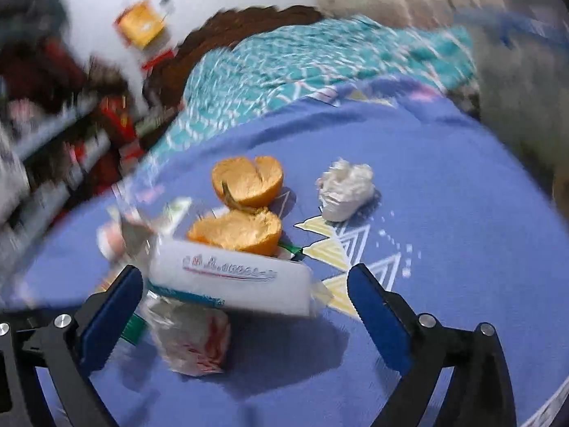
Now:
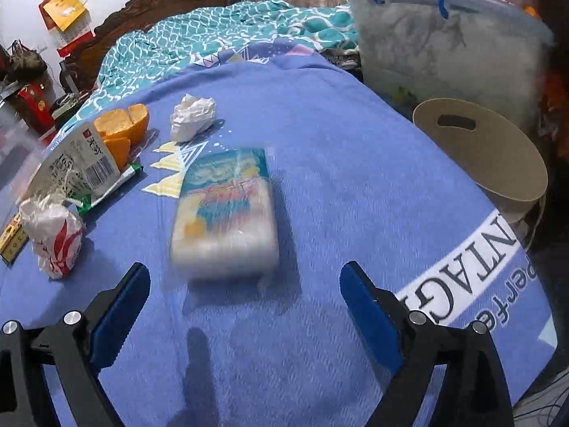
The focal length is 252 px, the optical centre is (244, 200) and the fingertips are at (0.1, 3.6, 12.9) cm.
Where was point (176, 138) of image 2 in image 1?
[330, 216]
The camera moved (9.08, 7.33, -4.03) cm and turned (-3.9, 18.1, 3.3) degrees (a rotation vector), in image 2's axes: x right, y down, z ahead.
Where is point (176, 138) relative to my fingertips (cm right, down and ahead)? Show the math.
Match in image 1: (330, 216)
Lens distortion: too large to triangulate
Estimated depth ≈ 29.6 cm
Right of the camera ≈ -8.4 cm
Down from the camera ≈ -7.7 cm
Offset = (right, down, depth) − fingertips = (-8.4, -7.7, 29.6) − (0.1, 3.6, 12.9) = (-8.5, -11.3, 16.7) cm
Between the fingers? no
